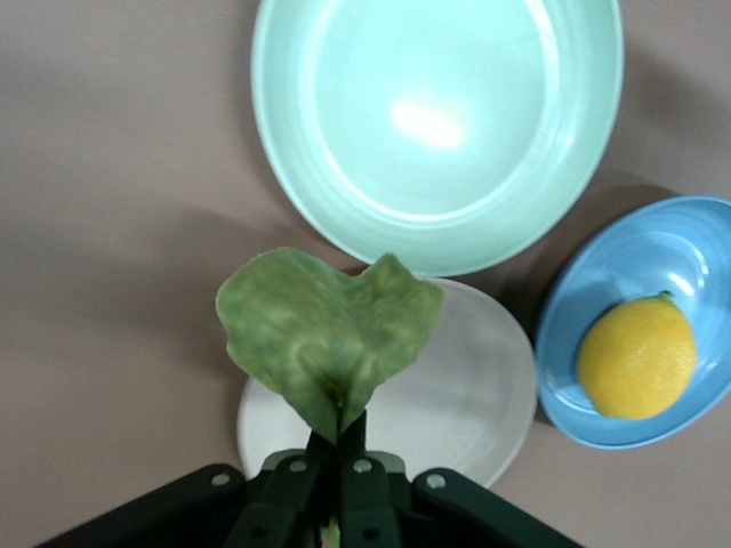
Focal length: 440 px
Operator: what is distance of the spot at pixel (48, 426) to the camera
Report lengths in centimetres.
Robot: About 26.0 centimetres.
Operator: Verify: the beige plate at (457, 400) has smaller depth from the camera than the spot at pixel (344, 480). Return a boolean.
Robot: False
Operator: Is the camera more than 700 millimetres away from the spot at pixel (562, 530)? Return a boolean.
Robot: False
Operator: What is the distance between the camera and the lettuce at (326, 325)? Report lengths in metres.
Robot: 0.132 metres or so.
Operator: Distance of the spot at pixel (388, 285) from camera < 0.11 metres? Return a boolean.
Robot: False
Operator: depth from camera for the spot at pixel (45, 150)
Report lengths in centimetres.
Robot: 21.5 centimetres or so.
